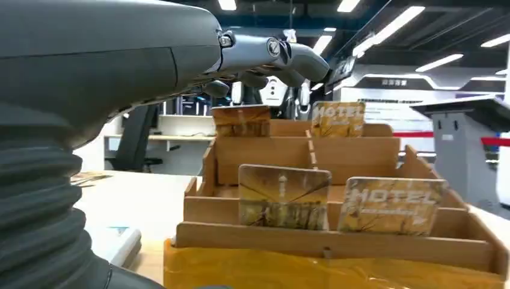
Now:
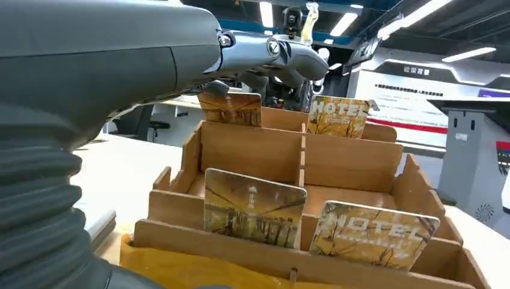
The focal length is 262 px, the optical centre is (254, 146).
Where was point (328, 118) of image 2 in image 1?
[329, 121]
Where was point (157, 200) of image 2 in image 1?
[192, 205]
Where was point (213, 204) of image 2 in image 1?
[247, 199]
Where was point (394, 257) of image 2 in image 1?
[414, 224]
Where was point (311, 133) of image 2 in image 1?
[316, 137]
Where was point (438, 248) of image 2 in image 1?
[449, 217]
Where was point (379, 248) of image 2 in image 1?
[399, 218]
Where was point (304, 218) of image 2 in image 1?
[328, 202]
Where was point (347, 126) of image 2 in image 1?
[347, 126]
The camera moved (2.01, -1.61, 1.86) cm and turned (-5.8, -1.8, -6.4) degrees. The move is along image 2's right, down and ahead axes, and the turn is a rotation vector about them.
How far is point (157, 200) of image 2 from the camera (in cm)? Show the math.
In image 1: (192, 205)
Lens distortion: small
Without the rotation = (192, 205) rotated by (5.8, 1.8, 6.4) degrees = (197, 171)
Parallax in x = 197 - 157 = 40 px
Pixels from centre = 197 - 254 = -57 px
Depth = (focal length × move right - pixels from centre × move ahead) / parallax = (262 × 2.01 - (-57) × 1.86) / 40 = (526.62 - (-106.02)) / 40 = 632.64 / 40 = 15.8 cm
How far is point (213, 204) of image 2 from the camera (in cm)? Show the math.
In image 1: (247, 199)
Lens distortion: small
Without the rotation = (247, 199) rotated by (5.8, 1.8, 6.4) degrees = (251, 171)
Parallax in x = 251 - 213 = 38 px
Pixels from centre = 251 - 254 = -3 px
Depth = (focal length × move right - pixels from centre × move ahead) / parallax = (262 × 2.01 - (-3) × 1.86) / 38 = (526.62 - (-5.58)) / 38 = 532.2 / 38 = 14.0 cm
